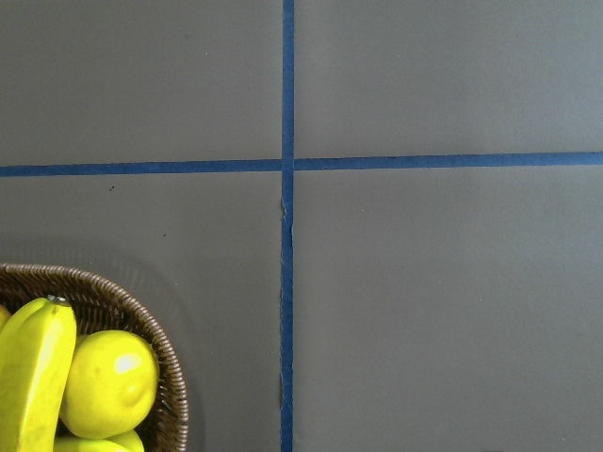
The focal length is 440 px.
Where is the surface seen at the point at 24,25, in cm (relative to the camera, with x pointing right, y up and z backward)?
(-26.1, 18.7, -40.7)

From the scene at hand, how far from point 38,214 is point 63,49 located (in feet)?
0.505

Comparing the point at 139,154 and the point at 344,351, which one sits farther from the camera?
the point at 139,154

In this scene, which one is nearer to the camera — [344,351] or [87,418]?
[87,418]

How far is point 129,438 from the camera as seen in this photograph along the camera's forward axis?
0.335 m

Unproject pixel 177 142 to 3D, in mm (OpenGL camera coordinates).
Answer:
(-111, 72, -385)

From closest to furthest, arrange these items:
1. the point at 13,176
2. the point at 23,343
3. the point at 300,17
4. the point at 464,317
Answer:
the point at 23,343, the point at 464,317, the point at 300,17, the point at 13,176

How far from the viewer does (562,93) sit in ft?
1.151

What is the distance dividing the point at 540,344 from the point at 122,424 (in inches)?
12.78

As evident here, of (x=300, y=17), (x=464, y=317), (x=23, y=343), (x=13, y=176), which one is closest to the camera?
(x=23, y=343)

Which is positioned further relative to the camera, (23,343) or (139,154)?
(139,154)

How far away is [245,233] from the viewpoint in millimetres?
375

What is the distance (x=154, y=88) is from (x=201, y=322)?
21.1cm

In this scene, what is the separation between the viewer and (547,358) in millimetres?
345

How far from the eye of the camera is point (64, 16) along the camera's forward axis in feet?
1.321

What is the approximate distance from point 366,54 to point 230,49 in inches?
4.70

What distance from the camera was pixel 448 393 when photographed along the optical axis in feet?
1.157

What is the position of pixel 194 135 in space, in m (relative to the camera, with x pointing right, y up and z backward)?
(-0.095, 0.079, -0.384)

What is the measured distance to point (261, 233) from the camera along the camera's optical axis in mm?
374

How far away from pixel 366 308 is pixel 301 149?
0.477 feet

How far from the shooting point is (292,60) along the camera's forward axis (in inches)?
14.83

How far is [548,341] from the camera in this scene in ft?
1.133

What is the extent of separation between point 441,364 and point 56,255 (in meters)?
0.349
